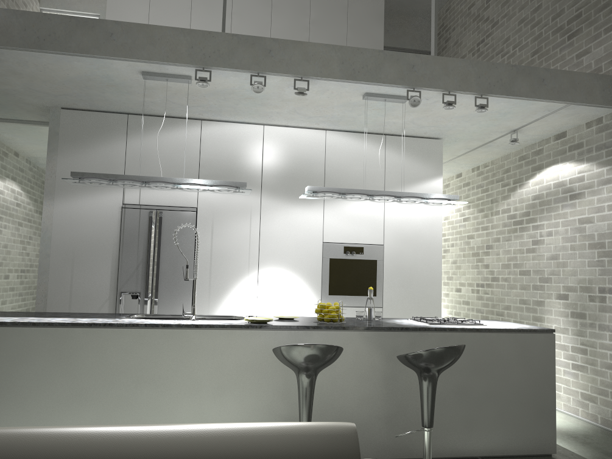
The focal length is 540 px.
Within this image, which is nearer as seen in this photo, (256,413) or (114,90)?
(256,413)

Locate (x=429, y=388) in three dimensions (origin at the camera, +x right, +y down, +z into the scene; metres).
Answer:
(0.81, 1.04, 3.53)

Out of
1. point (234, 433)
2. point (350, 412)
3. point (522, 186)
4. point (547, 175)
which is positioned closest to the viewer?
point (234, 433)

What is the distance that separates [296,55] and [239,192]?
49.0 inches

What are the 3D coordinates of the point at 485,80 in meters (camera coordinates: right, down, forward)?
(1.60, -1.33, 4.80)

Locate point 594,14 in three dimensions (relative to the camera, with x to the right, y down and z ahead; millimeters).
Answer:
(2926, -2187, 5475)

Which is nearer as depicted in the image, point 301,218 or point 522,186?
point 301,218

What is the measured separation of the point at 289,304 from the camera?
5.83m

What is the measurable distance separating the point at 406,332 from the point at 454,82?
2.25 metres

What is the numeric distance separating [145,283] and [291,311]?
5.12ft

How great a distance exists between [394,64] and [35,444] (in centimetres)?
387

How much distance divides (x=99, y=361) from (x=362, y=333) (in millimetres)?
1853

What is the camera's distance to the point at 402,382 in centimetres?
403

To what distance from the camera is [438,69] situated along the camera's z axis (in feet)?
15.5

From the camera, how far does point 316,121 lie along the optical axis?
5794 millimetres

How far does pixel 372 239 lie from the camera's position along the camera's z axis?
6.05 meters

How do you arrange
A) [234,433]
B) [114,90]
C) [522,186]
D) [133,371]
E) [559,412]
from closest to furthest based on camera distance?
[234,433] → [133,371] → [114,90] → [559,412] → [522,186]

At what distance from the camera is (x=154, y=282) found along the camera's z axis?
5538 mm

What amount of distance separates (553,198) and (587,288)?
1.12 m

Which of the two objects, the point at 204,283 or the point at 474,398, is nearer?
the point at 474,398

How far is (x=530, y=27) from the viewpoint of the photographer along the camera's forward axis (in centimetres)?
657

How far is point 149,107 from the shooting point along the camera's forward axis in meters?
5.49

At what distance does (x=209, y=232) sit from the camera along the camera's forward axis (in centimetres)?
574
